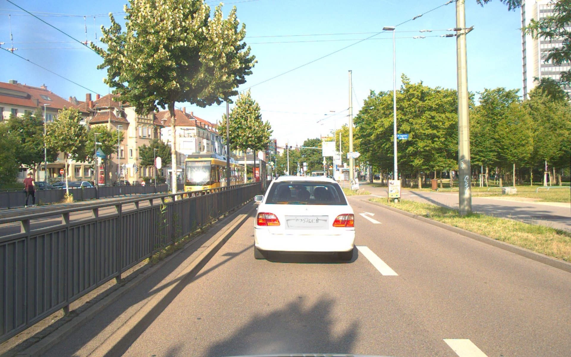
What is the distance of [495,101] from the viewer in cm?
4700

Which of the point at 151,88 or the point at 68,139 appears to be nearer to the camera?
the point at 151,88

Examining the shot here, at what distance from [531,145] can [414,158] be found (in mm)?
12244

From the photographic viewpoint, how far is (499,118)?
48.2 meters

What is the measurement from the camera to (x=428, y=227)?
1419 cm

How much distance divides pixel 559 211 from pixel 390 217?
5.71 metres

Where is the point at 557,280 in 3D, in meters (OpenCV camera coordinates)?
(3.97, 1.48, 7.12)

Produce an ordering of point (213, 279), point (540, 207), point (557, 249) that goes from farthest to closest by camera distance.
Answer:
point (540, 207)
point (557, 249)
point (213, 279)

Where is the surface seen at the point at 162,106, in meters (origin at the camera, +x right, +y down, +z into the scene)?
(-3.22, -1.67, 12.10)

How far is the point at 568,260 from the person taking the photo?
809cm

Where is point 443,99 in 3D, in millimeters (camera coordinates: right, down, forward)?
(13312, -6255, 41609)

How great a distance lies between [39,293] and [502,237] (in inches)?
377

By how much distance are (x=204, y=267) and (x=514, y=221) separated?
944cm

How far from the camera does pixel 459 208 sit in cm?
1729

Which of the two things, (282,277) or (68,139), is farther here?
(68,139)

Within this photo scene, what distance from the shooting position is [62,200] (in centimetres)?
2934

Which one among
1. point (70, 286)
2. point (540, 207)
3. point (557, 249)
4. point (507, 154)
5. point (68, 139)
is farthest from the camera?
point (507, 154)

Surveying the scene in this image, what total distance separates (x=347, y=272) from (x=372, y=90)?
58.2 meters

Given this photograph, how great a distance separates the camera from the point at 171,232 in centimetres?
858

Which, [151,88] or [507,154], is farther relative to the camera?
[507,154]

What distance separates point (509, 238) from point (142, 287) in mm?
8202

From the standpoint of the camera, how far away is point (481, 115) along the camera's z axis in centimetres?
5006

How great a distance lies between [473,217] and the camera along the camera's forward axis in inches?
582
